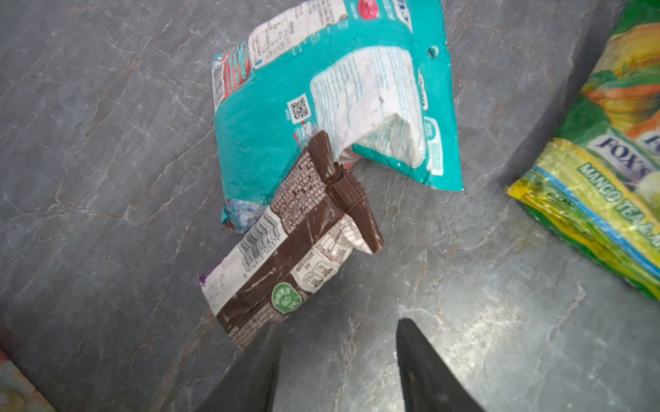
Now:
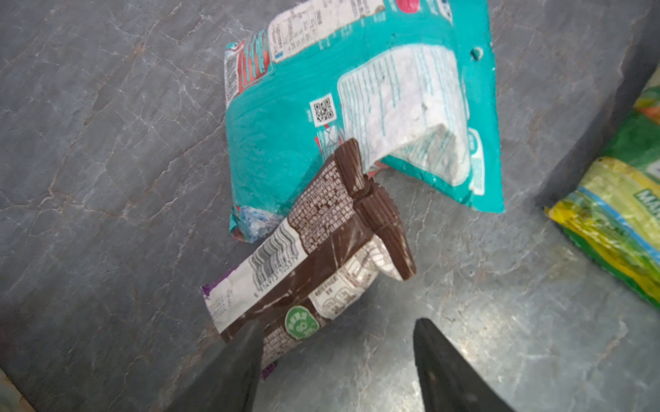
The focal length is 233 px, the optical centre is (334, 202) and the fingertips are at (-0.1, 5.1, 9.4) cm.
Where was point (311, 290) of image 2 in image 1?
[292, 266]
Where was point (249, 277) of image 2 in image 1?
[238, 261]
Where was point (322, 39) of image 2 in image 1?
[295, 46]
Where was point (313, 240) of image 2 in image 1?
[292, 221]
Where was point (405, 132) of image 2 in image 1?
[366, 122]
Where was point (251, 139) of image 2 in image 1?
[237, 138]
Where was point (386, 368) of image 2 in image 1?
[370, 341]
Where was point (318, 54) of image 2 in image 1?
[292, 60]
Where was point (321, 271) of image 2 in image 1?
[300, 248]
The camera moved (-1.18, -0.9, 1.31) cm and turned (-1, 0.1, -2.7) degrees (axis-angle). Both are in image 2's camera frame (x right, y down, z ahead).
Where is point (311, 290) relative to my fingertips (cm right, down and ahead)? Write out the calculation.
Same point in image 1: (292, 266)
Lens distortion: small
Without the rotation = (292, 266) rotated by (1, -0.1, 2.7) degrees = (289, 260)
Parallax in y = 260 − 290 = -30 px
Pixels from centre = 260 − 202 = 58 px
Depth = (focal length × move down − pixels from centre × move ahead) ÷ parallax = (233 × (-0.9) − 58 × 1.31) ÷ (-30) = (-209.7 − 75.98) ÷ (-30) = -285.68 ÷ (-30) = 9.5 cm
Right of the camera ≈ -0.9 cm
Down from the camera ≈ 3.4 cm
From the fingertips = (right, down, depth) − fingertips = (-0.9, 3.4, 9.5) − (-0.1, 5.1, 9.4) = (-0.8, -1.7, 0.1) cm
Is that point where the fingertips would close? maybe
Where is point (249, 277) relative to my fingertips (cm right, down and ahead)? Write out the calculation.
Same point in image 1: (238, 261)
Lens distortion: small
Without the rotation = (238, 261) rotated by (1, -0.1, 2.7) degrees = (235, 252)
Parallax in y = 252 − 277 = -25 px
Pixels from centre = 252 − 202 = 50 px
Depth = (focal length × move down − pixels from centre × move ahead) ÷ parallax = (233 × (-0.9) − 50 × 1.31) ÷ (-25) = (-209.7 − 65.5) ÷ (-25) = -275.2 ÷ (-25) = 11.0 cm
Right of the camera ≈ -4.0 cm
Down from the camera ≈ 3.3 cm
From the fingertips = (right, down, depth) − fingertips = (-4.0, 3.3, 11.0) − (-0.1, 5.1, 9.4) = (-3.9, -1.8, 1.6) cm
Is that point where the fingertips would close? no
